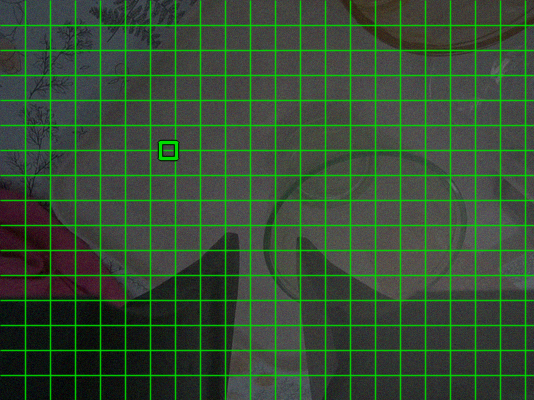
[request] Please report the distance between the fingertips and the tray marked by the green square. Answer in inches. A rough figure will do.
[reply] 4
